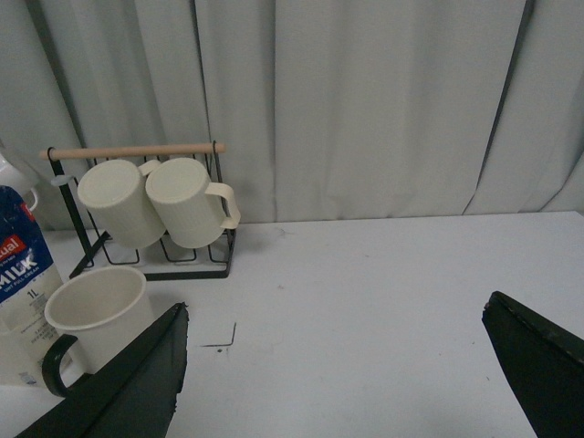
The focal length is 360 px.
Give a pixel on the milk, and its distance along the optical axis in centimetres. 23,284, 32.9 centimeters
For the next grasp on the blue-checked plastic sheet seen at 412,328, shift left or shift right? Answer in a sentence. This photo doesn't show any blue-checked plastic sheet.
